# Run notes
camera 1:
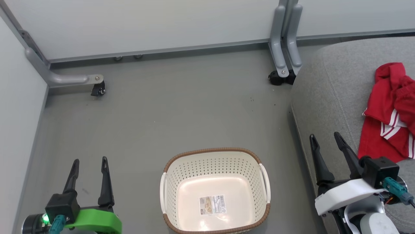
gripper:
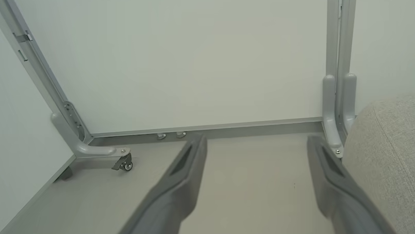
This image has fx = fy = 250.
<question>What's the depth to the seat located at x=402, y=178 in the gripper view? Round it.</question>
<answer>11 inches</answer>
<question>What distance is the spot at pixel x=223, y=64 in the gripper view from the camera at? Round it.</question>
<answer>33 inches</answer>
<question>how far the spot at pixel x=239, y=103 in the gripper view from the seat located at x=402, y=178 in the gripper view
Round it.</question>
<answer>25 inches</answer>
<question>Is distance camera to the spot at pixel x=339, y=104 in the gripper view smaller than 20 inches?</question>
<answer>No</answer>
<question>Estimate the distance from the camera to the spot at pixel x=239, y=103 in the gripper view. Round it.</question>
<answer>35 inches</answer>
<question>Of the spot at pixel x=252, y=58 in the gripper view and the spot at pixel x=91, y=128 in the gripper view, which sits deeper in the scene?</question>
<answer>The spot at pixel x=91, y=128 in the gripper view</answer>
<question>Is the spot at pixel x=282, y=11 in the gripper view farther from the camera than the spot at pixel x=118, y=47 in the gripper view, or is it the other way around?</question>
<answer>The spot at pixel x=118, y=47 in the gripper view</answer>
